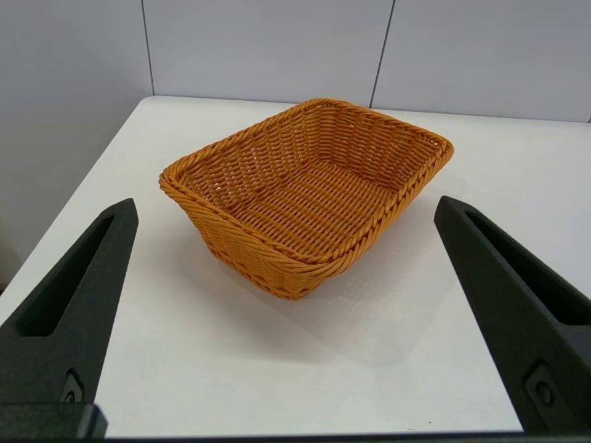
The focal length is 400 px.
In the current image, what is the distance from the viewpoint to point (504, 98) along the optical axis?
2.412 feet

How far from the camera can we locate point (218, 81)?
697mm

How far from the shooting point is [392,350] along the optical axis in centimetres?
35.1

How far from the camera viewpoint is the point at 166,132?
1.962ft

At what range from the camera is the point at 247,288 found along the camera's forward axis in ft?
1.256

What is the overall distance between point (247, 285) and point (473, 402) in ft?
0.705

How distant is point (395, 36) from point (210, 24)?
0.300 meters

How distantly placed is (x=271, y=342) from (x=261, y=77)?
50.4cm

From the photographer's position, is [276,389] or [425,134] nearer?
[276,389]

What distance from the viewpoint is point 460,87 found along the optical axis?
2.364 feet

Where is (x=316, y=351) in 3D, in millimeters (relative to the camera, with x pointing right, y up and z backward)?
(17, -111, -340)

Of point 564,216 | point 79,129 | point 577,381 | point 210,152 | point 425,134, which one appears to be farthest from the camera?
point 79,129

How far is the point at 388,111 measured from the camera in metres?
0.736

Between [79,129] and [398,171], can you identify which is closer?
[398,171]

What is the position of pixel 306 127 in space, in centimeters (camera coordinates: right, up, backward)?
(1.4, 12.5, -53.2)

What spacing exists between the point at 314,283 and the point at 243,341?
8.0 centimetres

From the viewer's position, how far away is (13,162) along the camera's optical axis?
2.686 ft

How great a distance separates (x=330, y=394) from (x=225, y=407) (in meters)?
0.082

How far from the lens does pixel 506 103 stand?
74.1 centimetres

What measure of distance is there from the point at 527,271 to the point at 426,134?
41.6cm

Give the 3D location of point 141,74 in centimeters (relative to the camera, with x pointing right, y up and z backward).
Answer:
(-27.5, 26.2, -68.8)

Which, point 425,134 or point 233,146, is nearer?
point 233,146

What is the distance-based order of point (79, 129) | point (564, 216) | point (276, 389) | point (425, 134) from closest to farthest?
1. point (276, 389)
2. point (425, 134)
3. point (564, 216)
4. point (79, 129)
